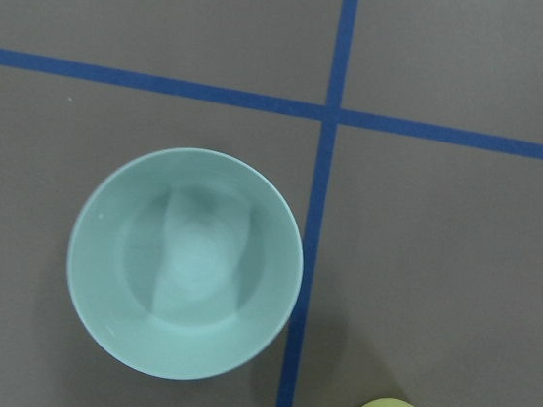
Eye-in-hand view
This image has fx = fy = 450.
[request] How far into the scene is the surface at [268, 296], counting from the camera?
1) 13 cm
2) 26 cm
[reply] 2
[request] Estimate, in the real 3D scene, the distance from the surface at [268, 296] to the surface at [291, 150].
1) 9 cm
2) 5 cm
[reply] 1
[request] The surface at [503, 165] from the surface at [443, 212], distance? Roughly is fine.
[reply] 5 cm
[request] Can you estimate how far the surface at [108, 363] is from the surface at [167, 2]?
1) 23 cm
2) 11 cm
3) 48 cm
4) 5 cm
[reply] 1
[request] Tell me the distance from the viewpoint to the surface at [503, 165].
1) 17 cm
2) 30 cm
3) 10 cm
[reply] 2
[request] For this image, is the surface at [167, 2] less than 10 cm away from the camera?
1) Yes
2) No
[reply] 2
